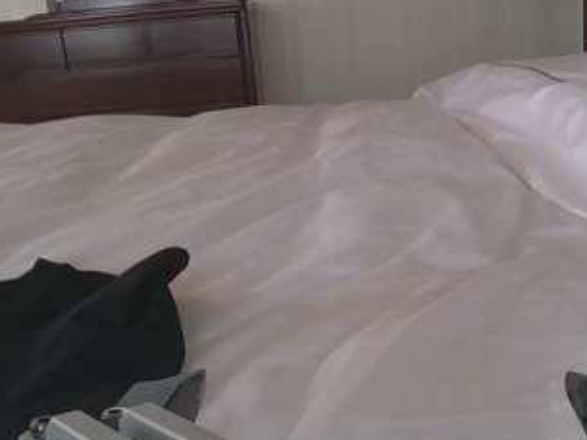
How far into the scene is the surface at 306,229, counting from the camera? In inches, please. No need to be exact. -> 28 in
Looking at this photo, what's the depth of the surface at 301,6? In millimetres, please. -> 3548 mm
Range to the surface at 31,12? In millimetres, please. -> 3581 mm
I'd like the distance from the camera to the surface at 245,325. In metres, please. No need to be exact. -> 0.53 m
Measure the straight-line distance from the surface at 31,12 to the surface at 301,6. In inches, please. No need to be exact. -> 49 in
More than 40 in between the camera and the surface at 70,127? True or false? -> true
